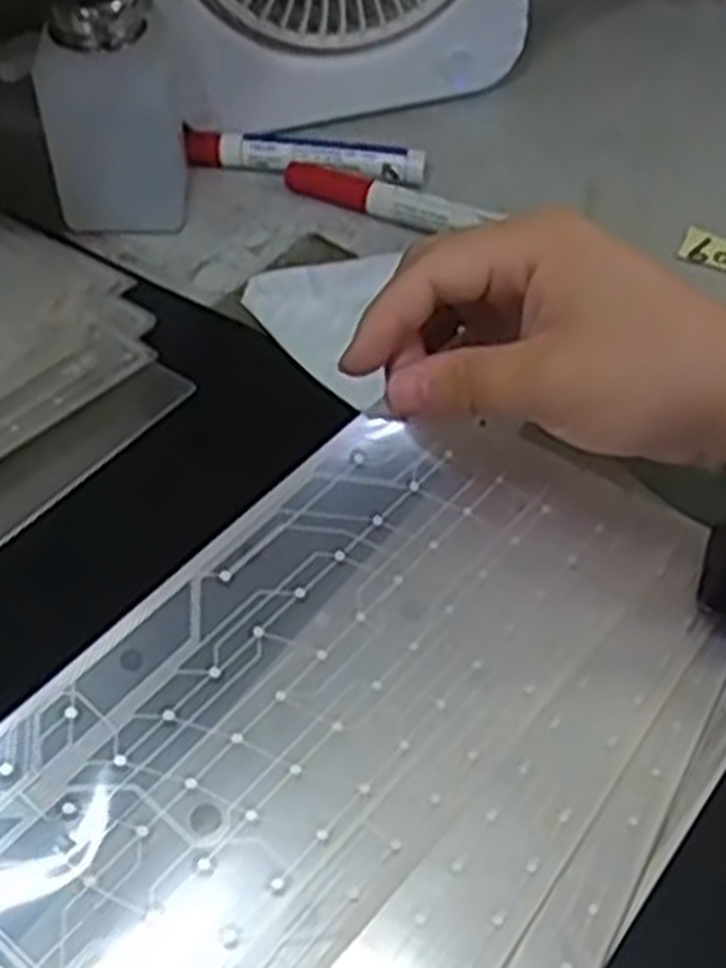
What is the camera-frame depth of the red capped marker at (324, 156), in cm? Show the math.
Edges: (184, 145), (426, 168)
Physical size across the line of sight ≈ 11.6 cm
Size in the image = √((426 - 184)² + (168 - 145)²) = 243 px
Focal length ≈ 1120 px
Distance from the camera = focal length × physical size / size in the image = 1120 × 11.6 / 243 = 53.5 cm
